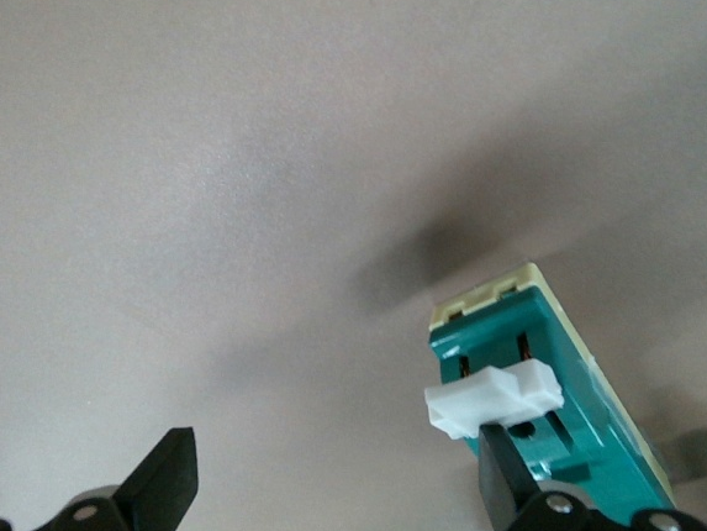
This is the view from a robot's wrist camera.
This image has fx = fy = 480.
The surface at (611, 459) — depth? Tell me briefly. 6.4 inches, roughly.
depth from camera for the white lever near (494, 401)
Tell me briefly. Maybe 5.6 inches.
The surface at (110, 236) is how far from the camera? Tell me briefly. Its depth is about 8.6 inches.
